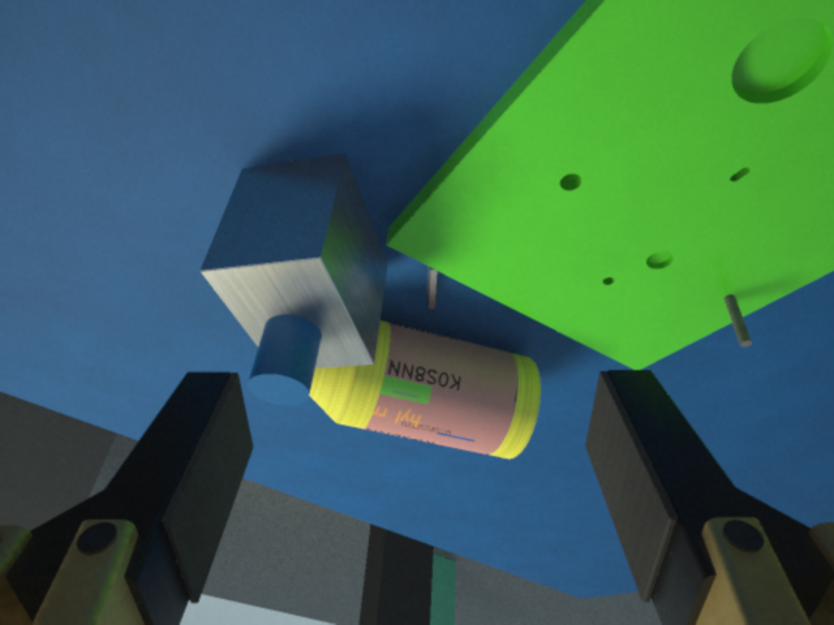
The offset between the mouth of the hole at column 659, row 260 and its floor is 0.4cm.
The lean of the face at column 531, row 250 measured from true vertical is 90 deg.
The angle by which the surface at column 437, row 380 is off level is 66 deg.
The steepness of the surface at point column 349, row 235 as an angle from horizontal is 90 deg.
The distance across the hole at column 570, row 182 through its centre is 1.0cm.
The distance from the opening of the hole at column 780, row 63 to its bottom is 0.7cm.
